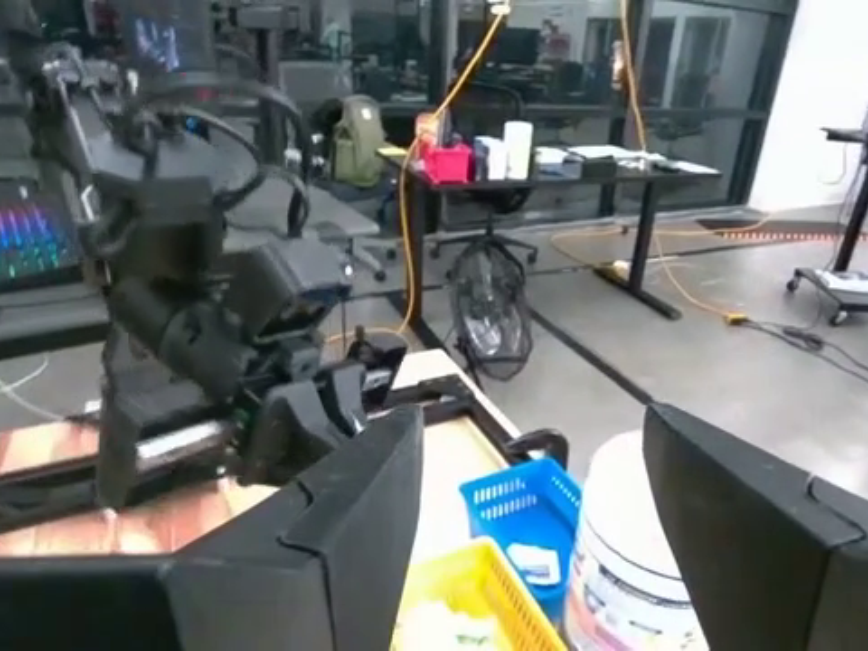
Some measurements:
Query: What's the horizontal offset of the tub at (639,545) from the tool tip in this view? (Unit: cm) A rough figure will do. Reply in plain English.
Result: For the fingers to line up with the tub at (639,545), the hand should shift 8 cm right.
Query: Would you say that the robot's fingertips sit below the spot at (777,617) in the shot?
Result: No.
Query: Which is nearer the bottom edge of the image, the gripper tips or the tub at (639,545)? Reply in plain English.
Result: The tub at (639,545) is nearer the bottom of the image than the gripper tips.
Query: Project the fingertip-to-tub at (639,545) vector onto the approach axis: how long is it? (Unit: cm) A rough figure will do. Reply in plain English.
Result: Along the tool axis, the tub at (639,545) sits beyond the tool tip by 19 cm.
